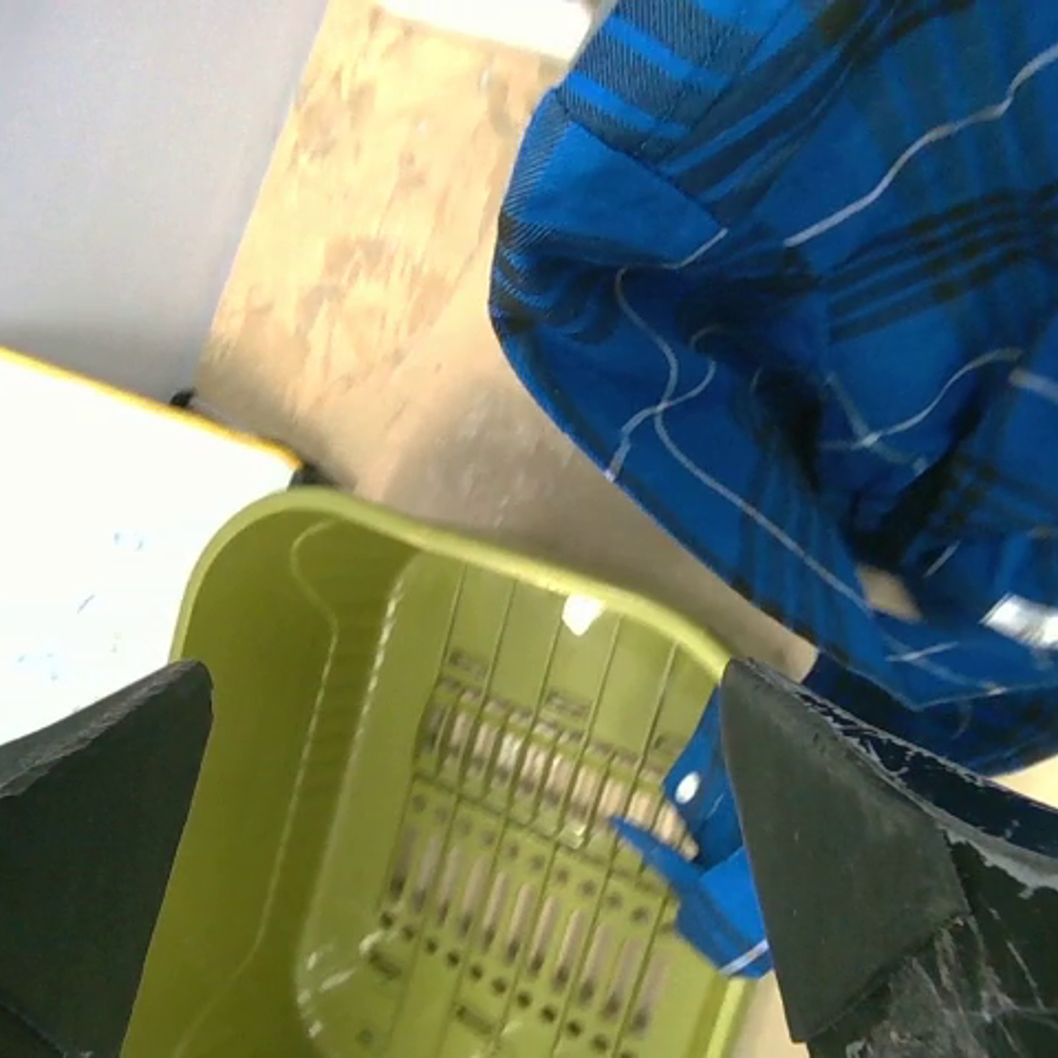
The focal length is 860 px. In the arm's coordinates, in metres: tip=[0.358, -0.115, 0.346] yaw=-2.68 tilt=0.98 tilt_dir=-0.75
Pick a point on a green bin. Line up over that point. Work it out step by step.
Green bin: at (404, 882)
Spot straight below the gripper: (694, 637)
Gap right in the image ~ -0.216 m
Gap up in the image ~ -0.161 m
Image right, in the arm's axes = (cos(yaw), sin(yaw)) = (cos(-2.68), sin(-2.68)) = (-0.895, -0.445)
Image up, in the arm's axes = (-sin(yaw), cos(yaw)) = (0.445, -0.895)
Move = gap right * image right + gap up * image up = -0.216 * (-0.895, -0.445) + (-0.161) * (0.445, -0.895) = (0.122, 0.240) m
New position = tip + move = (0.358, -0.115) + (0.122, 0.240) = (0.480, 0.125) m
Length of the move = sqrt(0.122**2 + 0.240**2) = 0.269 m
Lined up before moving (within 0.02 m)? 0.269 >= 0.02, so no
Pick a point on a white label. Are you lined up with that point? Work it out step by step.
White label: at (1041, 627)
Spot straight below the gripper: (694, 637)
Gap right in the image ~ 0.110 m
Gap up in the image ~ 0.002 m
Image right, in the arm's axes = (cos(yaw), sin(yaw)) = (cos(-2.68), sin(-2.68)) = (-0.895, -0.445)
Image up, in the arm's axes = (-sin(yaw), cos(yaw)) = (0.445, -0.895)
Move = gap right * image right + gap up * image up = 0.110 * (-0.895, -0.445) + 0.002 * (0.445, -0.895) = (-0.098, -0.051) m
New position = tip + move = (0.358, -0.115) + (-0.098, -0.051) = (0.260, -0.166) m
Length of the move = sqrt((-0.098)**2 + (-0.051)**2) = 0.110 m
Lined up (within 0.02 m)? 0.110 >= 0.02, so no
